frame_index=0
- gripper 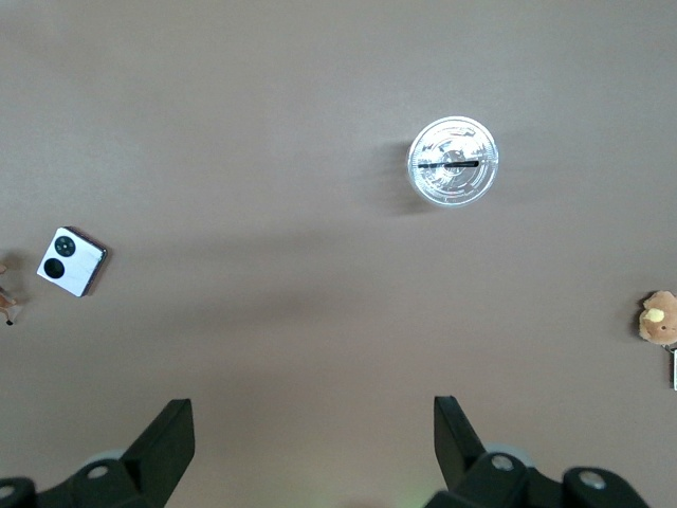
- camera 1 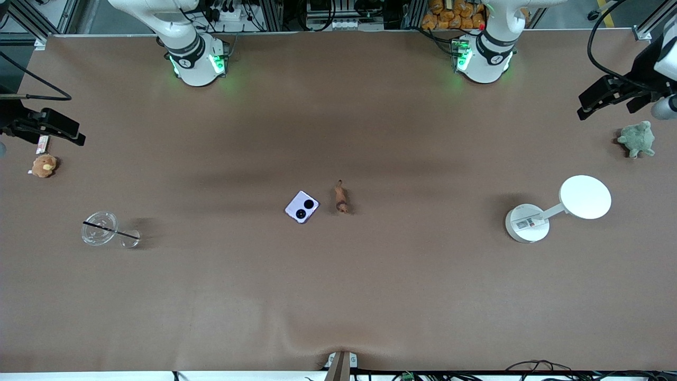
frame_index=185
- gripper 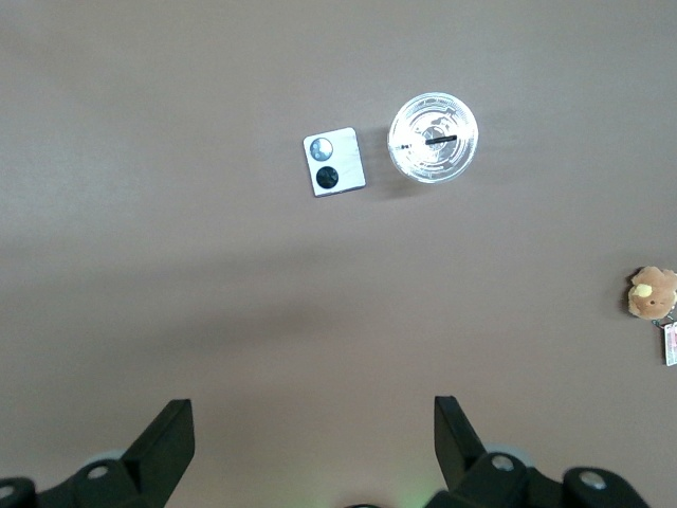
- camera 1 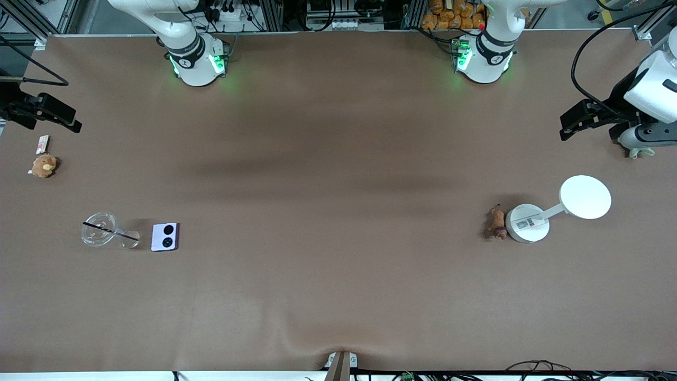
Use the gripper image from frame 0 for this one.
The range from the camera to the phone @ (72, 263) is 23.7in.
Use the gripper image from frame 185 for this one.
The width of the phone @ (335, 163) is 2.9in.
